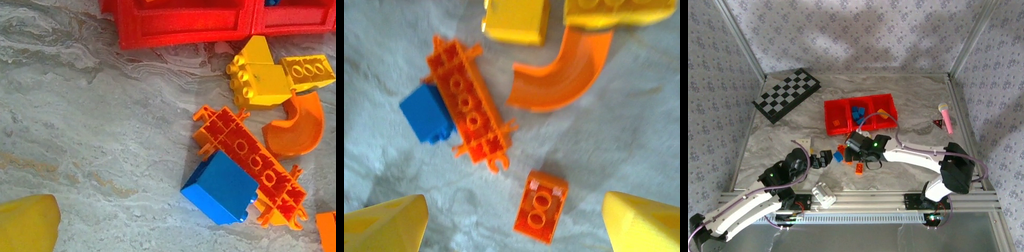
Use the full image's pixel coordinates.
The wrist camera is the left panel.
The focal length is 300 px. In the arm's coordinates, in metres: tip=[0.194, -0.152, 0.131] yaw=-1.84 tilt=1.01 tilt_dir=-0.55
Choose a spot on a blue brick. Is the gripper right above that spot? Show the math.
Blue brick: at (223, 185)
Spot straight below the gripper: (129, 235)
Error right in the image ≈ 0.053 m
Error up in the image ≈ 0.030 m
Image right, in the arm's axes = (cos(yaw), sin(yaw)) = (cos(-1.84), sin(-1.84)) = (-0.266, -0.964)
Image up, in the arm's axes = (-sin(yaw), cos(yaw)) = (0.964, -0.266)
Move = error right · image right + error up · image up = 0.053 · (-0.266, -0.964) + 0.030 · (0.964, -0.266) = (0.015, -0.059) m
Goal = tip + move = (0.194, -0.152) + (0.015, -0.059) = (0.209, -0.211) m
Distance to move = √(0.015² + (-0.059)²) = 0.061 m
Lined up (within 0.02 m)? 0.061 ≥ 0.02, so no
